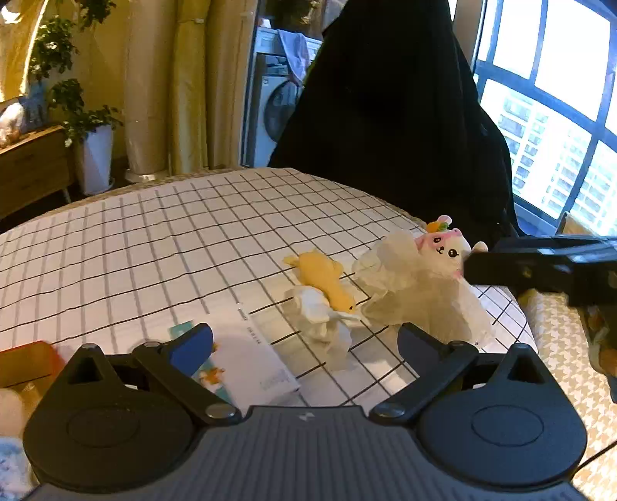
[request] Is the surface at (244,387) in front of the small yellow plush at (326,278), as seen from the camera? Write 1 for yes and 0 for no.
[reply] 1
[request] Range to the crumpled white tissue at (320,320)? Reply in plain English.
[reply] Judging by eye, the crumpled white tissue at (320,320) is 287 millimeters from the camera.
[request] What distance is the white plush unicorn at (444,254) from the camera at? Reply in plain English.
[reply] The white plush unicorn at (444,254) lies at roughly 337 millimeters from the camera.
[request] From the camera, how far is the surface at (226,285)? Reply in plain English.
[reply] The surface at (226,285) is at a depth of 342 millimeters.
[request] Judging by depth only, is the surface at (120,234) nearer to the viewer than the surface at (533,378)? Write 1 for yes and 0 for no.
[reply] 0
